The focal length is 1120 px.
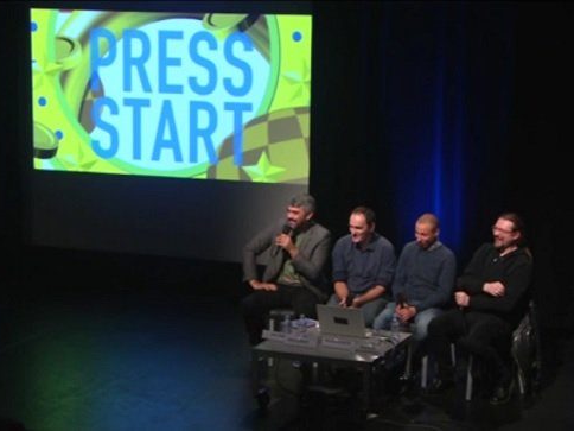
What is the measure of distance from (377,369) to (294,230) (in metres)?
1.45

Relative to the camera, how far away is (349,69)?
25.0ft

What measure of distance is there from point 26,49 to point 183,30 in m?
1.46

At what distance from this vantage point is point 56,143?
869 cm

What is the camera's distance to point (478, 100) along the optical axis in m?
7.29

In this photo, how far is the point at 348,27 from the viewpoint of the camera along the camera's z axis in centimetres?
759

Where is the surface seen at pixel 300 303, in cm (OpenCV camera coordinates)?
(8, 51, 655)

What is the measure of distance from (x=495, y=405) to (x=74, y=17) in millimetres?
4497

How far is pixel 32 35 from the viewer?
8.69m

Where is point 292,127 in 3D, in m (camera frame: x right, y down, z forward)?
(0.04, -0.62, 7.86)

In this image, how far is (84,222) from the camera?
871 centimetres

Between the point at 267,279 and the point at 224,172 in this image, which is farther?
the point at 224,172

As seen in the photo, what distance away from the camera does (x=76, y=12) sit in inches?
333

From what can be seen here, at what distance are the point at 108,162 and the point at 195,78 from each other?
3.25 ft

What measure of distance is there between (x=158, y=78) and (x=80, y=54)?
2.39 feet

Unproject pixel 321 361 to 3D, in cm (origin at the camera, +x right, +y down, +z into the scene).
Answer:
(17, 71, 543)

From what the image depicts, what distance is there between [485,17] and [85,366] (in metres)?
3.33

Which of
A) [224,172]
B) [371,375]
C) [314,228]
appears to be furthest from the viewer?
[224,172]

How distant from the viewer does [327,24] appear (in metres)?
7.64

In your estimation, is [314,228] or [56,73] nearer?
[314,228]

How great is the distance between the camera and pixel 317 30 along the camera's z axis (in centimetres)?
767

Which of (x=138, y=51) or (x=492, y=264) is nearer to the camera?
(x=492, y=264)

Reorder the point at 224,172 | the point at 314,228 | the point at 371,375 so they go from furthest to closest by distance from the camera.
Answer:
the point at 224,172
the point at 314,228
the point at 371,375
